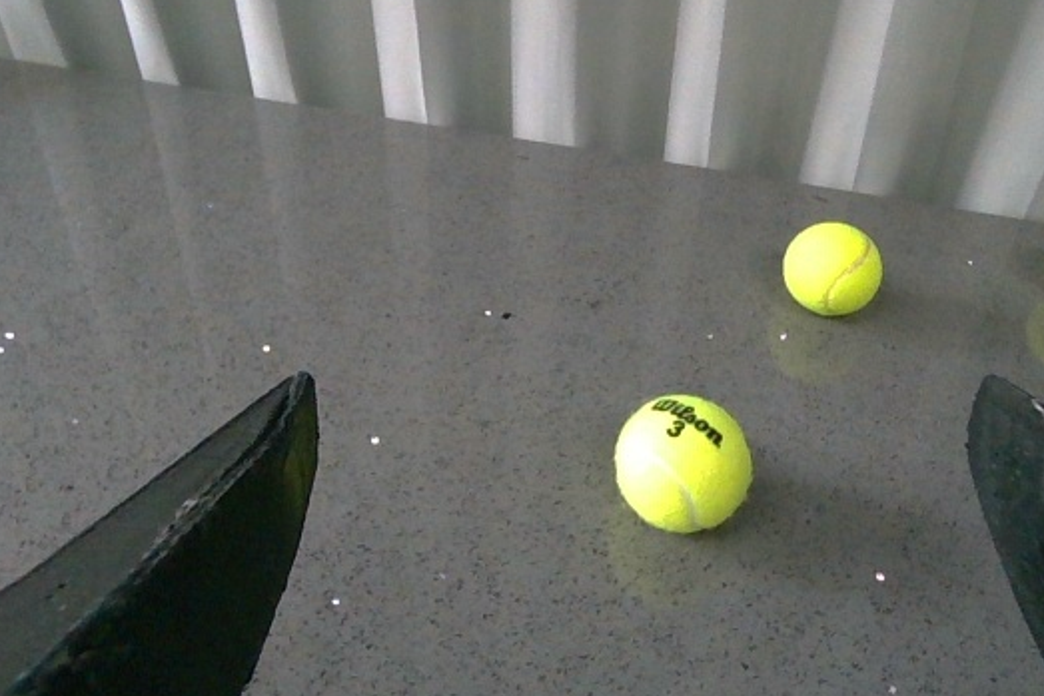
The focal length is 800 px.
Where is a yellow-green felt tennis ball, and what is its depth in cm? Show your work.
Location: (681, 457)
Edges: (615, 463), (751, 463)
Size in pixels = 751 - 615 = 136 px
Real size ≈ 6.6 cm
Depth = focal length · real size / size in pixels = 800 · 6.6 / 136 = 38.8 cm
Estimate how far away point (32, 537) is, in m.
0.382
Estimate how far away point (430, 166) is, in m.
0.744
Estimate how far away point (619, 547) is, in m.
0.392
